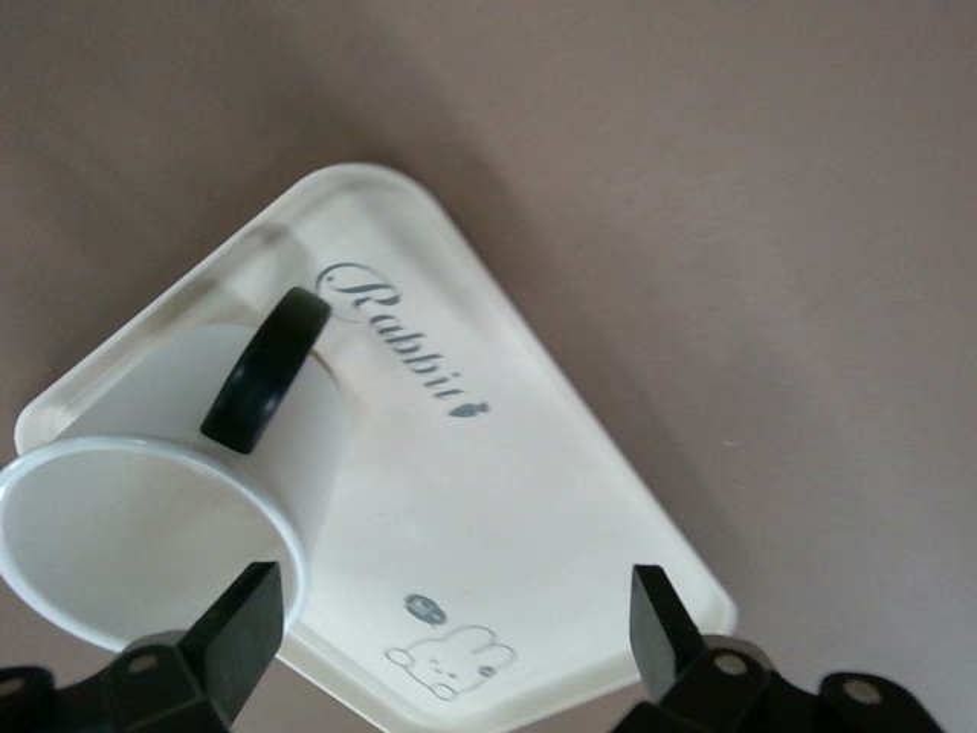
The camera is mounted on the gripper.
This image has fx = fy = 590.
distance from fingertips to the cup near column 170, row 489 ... 5 in.
